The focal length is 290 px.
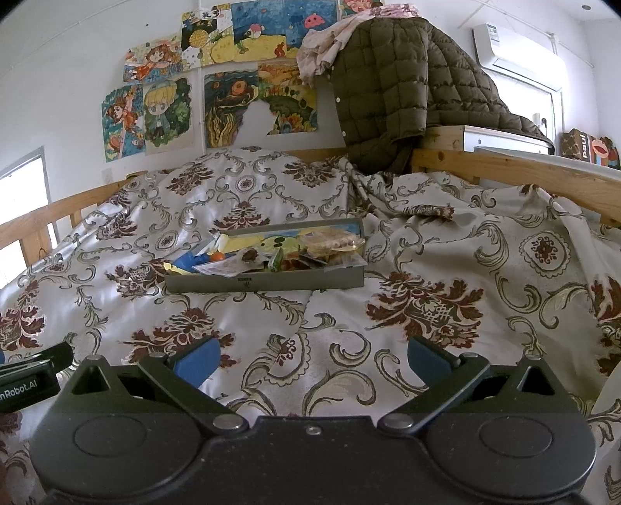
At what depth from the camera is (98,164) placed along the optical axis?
112.1 centimetres

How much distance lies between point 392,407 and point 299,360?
103mm

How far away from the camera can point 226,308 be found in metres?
0.42

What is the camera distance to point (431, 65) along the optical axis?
0.76m

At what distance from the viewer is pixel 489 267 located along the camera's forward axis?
0.34 meters

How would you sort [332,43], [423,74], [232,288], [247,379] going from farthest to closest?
[332,43] > [423,74] > [232,288] > [247,379]

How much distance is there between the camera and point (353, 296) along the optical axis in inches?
15.99

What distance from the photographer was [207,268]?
477 millimetres

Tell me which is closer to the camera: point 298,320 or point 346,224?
point 298,320

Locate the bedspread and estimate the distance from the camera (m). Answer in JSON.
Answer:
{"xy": [446, 252], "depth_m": 0.405}

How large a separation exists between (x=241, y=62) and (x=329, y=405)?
55.21 inches

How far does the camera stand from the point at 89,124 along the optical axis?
1025 millimetres

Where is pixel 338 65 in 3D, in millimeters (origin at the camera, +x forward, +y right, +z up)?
(899, 93, 760)

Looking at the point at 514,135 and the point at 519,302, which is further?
the point at 514,135

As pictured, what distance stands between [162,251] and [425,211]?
1.957 feet

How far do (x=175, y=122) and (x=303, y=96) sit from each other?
615mm

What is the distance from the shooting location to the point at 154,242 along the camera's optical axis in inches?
26.28

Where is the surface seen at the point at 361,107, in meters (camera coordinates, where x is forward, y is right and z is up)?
(0.895, 0.167, 0.562)
